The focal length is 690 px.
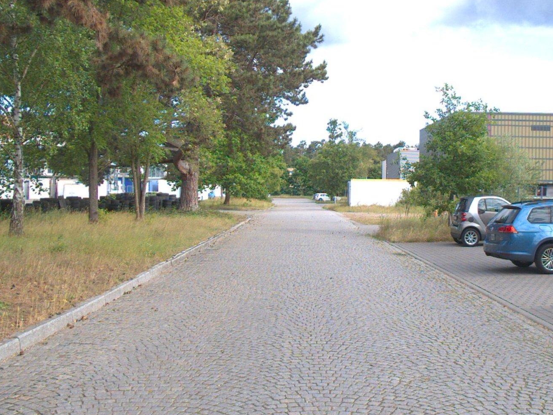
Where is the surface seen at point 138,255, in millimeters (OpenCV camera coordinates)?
(-2766, 916, 14090)

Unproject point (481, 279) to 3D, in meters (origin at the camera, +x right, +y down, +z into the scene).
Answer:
(4.05, 1.35, 13.36)

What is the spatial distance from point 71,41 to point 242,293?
33.3ft

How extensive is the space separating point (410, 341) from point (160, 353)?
2571mm

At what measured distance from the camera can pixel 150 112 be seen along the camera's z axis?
22057mm

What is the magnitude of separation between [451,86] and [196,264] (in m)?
14.3

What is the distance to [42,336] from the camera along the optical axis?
764 centimetres

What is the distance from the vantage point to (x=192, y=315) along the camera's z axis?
886cm

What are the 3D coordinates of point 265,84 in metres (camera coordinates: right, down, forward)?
(-0.44, -4.74, 27.64)

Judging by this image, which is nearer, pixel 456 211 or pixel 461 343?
pixel 461 343

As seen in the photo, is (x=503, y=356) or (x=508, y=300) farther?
(x=508, y=300)

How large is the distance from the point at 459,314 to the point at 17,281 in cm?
610

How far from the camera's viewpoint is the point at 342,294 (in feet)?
34.4

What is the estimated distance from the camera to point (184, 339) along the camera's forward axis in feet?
24.4

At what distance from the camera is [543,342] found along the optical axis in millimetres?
7424

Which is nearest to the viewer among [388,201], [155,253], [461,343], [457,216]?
[461,343]

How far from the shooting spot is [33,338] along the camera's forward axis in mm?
7372

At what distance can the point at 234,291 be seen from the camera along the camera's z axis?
11.0m

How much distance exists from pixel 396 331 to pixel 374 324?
1.66 ft

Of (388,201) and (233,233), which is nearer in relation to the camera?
(233,233)

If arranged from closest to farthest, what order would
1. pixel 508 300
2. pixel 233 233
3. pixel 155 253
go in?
pixel 508 300 < pixel 155 253 < pixel 233 233

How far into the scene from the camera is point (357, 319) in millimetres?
8370

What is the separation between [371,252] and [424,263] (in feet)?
8.66
